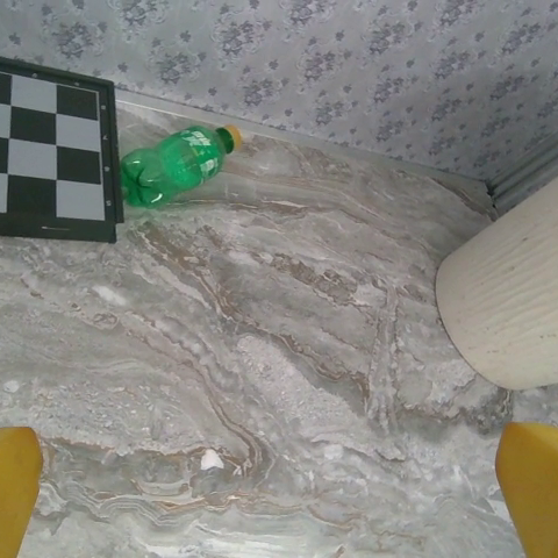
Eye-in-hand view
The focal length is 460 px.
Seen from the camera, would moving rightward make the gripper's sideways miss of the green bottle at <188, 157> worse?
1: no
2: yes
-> 2: yes
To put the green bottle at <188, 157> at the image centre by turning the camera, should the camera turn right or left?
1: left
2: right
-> 1: left
